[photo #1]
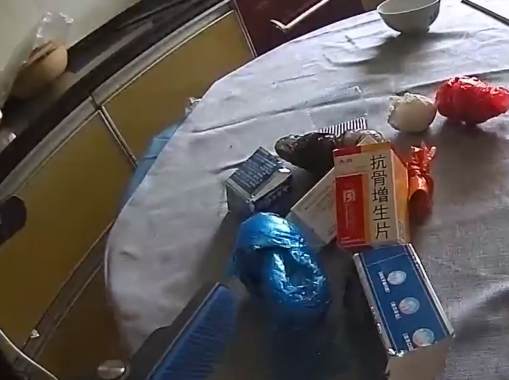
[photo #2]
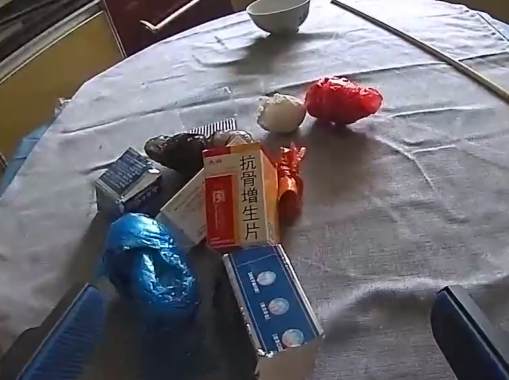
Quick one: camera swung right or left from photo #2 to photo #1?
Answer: left
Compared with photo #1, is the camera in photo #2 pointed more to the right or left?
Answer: right
